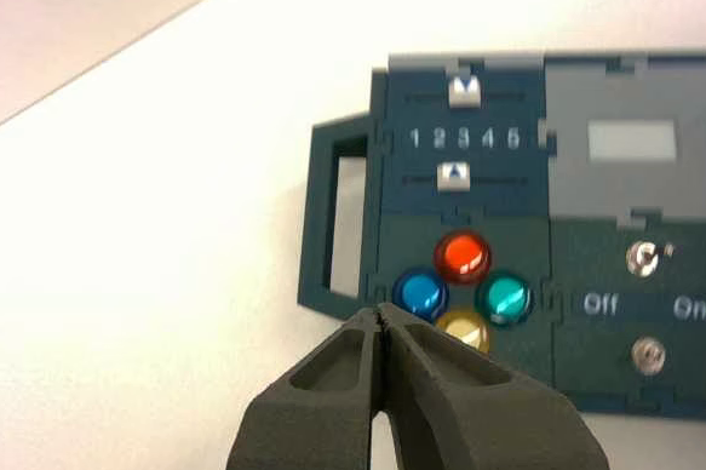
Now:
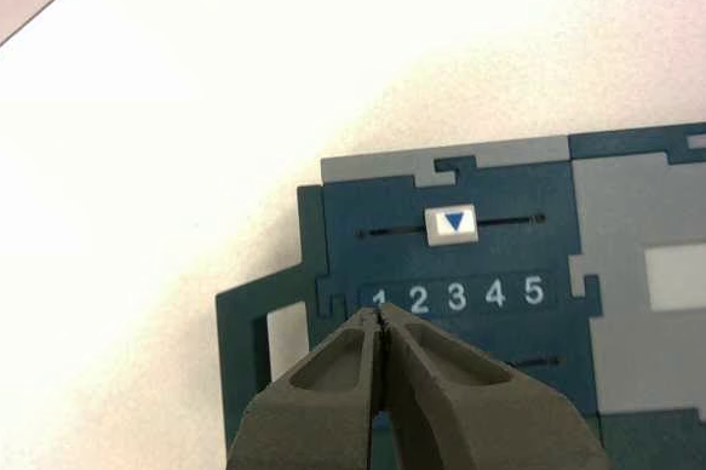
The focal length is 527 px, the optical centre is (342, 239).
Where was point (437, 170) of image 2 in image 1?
[460, 64]
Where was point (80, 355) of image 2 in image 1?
[197, 207]
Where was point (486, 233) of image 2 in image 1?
[486, 101]
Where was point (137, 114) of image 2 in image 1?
[265, 56]
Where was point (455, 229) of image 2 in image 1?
[466, 89]
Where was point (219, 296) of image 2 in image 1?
[314, 126]
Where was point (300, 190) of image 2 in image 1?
[373, 71]
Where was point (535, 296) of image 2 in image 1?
[514, 139]
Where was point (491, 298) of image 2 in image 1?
[485, 138]
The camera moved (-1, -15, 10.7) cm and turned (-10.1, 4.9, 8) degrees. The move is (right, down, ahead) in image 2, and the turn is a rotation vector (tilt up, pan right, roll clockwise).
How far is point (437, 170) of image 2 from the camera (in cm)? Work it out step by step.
Same point in image 1: (460, 64)
Lens distortion: small
Without the rotation = (460, 64) rotated by (10.1, -4.9, -8) degrees = (387, -56)
Parallax in y = -56 - 170 = -226 px
Pixels from centre = -56 - 239 = -295 px
Depth = (focal length × move down - pixels from centre × move ahead) / parallax = (527 × (-15) - (-295) × 10.7) / (-226) = (-7905 - (-3156.5)) / (-226) = -4748.5 / (-226) = 21.0 cm
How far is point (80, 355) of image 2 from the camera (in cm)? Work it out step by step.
Same point in image 1: (197, 207)
Lens distortion: small
Without the rotation = (197, 207) rotated by (10.1, -4.9, -8) degrees = (133, 135)
Parallax in y = 135 - 355 = -220 px
Pixels from centre = 135 - 239 = -104 px
Depth = (focal length × move down - pixels from centre × move ahead) / parallax = (527 × (-15) - (-104) × 10.7) / (-220) = (-7905 - (-1112.8)) / (-220) = -6792.2 / (-220) = 30.9 cm
